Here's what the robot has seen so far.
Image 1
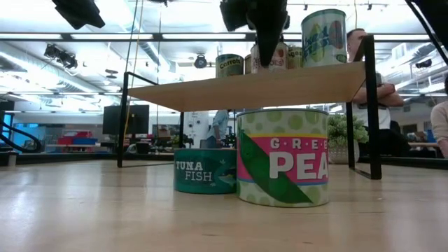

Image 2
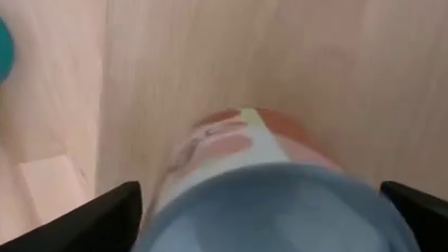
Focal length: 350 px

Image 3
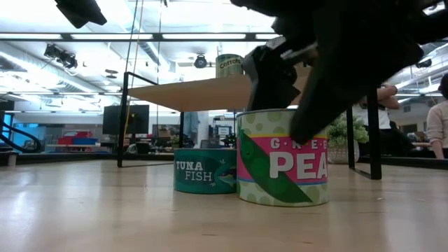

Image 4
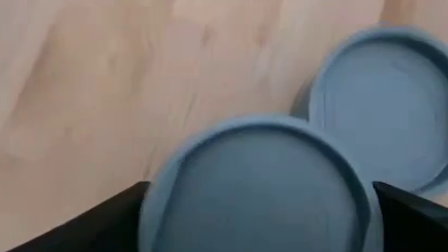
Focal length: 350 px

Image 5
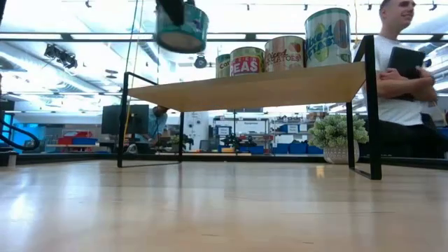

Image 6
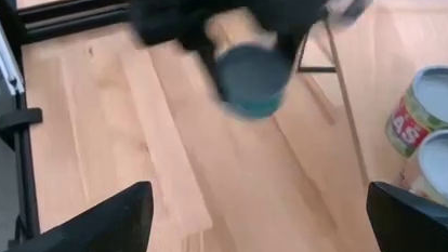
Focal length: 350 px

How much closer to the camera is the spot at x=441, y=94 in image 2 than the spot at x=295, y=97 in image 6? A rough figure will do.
412 mm.
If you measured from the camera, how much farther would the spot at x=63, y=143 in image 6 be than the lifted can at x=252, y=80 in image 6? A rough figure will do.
180 mm.
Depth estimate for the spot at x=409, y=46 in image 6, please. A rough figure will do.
394 mm.
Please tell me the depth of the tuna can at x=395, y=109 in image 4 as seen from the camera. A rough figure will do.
128 mm.
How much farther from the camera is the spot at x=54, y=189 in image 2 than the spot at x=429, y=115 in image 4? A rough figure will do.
150 mm.
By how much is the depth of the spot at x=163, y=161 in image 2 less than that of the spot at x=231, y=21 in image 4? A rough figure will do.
32 mm.
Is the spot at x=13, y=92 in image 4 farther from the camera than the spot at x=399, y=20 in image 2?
Yes.
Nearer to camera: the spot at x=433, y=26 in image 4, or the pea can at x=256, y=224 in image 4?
The pea can at x=256, y=224 in image 4.
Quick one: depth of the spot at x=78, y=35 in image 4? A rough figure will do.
151 mm.
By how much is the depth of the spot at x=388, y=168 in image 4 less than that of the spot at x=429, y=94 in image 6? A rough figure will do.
161 mm.
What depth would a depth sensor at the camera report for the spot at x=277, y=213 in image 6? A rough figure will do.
428 mm.
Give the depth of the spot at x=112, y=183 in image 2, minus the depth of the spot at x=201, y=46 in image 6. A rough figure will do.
-144 mm.
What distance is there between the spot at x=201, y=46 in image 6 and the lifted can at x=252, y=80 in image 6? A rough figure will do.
60 mm.
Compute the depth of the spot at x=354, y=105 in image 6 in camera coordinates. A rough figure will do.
344 mm.
